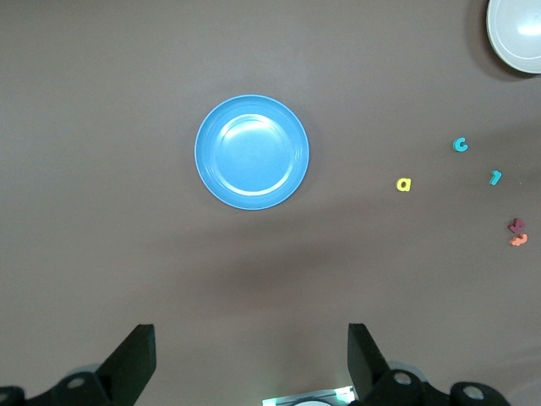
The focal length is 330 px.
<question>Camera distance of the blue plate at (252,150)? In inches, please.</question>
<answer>23.0 in</answer>
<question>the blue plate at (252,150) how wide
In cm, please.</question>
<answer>19.9 cm</answer>
